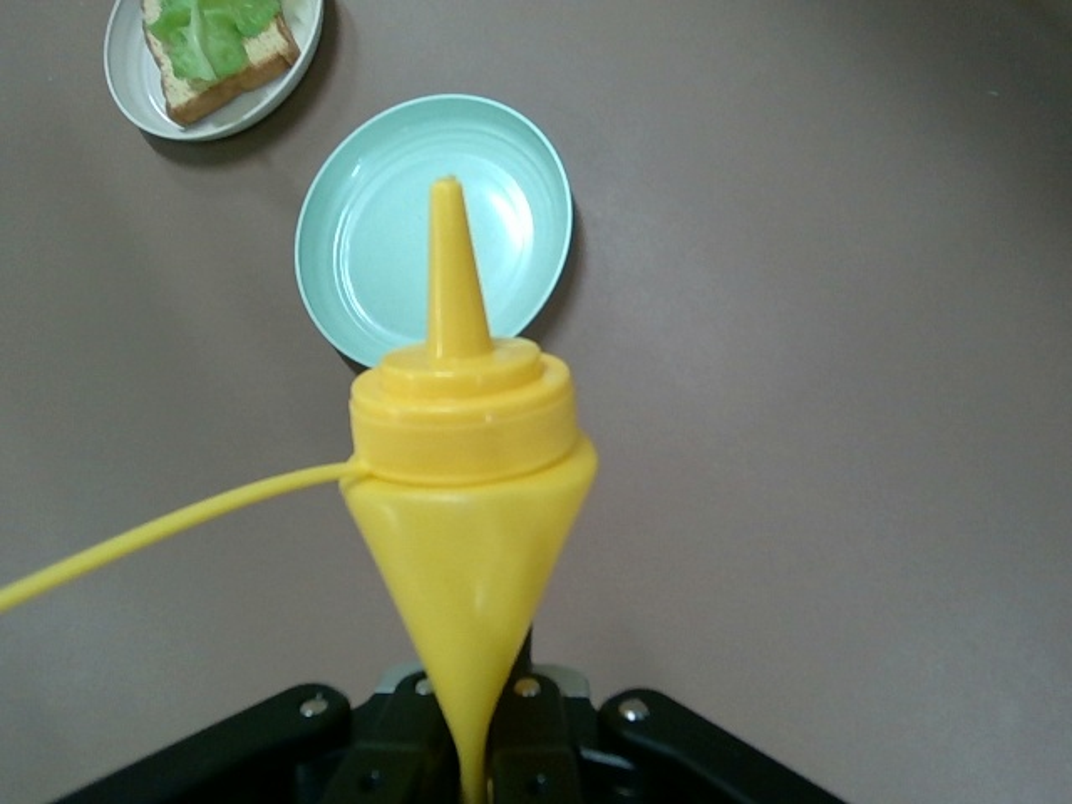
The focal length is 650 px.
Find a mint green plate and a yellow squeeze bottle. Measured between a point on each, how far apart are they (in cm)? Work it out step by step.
Mint green plate: at (362, 221), depth ≈ 46.7 cm
Yellow squeeze bottle: at (474, 456), depth ≈ 9.8 cm
Offset in the image plane ≈ 18.3 cm
Depth offset = 46.7 - 9.8 = 36.9 cm
Straight-line distance = √(offset in the image plane² + depth offset²) = √(18.3² + 36.9²) = 41.2 cm
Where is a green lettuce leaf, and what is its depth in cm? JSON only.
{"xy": [203, 32], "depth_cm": 47.6}
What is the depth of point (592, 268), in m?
0.428
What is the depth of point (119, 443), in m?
0.492
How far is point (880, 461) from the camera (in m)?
0.368
